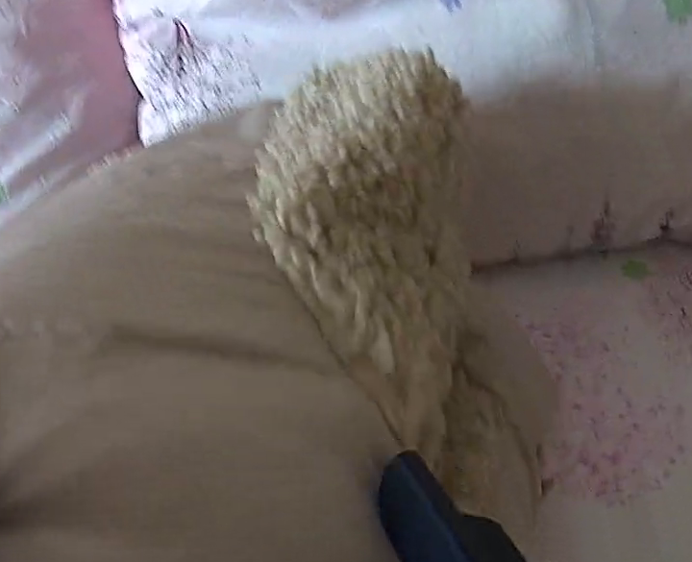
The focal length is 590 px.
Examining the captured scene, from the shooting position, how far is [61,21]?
403 millimetres

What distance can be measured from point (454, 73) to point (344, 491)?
266mm

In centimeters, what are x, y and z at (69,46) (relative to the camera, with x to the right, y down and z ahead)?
(-21.0, -19.4, 41.1)

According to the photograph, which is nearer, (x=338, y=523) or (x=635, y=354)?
(x=338, y=523)

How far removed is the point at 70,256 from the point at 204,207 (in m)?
0.04

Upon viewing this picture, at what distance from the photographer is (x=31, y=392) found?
0.388ft

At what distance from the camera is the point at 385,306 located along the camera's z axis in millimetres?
145

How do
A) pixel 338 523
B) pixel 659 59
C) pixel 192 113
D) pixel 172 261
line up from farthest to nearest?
1. pixel 192 113
2. pixel 659 59
3. pixel 172 261
4. pixel 338 523

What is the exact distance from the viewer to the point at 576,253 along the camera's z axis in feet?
1.30

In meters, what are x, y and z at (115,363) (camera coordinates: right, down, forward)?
(-0.052, 0.019, 0.127)

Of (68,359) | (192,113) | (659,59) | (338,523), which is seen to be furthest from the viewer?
(192,113)

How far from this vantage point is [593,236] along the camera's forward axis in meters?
0.37

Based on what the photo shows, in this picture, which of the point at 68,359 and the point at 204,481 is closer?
the point at 204,481

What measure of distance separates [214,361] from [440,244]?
0.244 feet

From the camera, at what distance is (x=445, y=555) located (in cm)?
8.6

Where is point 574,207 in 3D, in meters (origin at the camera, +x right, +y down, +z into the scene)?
(0.145, -0.046, 0.351)

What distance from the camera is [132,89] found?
439 millimetres

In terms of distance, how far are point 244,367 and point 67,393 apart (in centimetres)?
4.0

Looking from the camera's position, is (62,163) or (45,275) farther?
(62,163)

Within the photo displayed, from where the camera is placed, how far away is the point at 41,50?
405 millimetres

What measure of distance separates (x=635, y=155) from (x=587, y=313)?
10.1 centimetres

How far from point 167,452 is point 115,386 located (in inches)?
0.92

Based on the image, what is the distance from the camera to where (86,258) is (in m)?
0.15
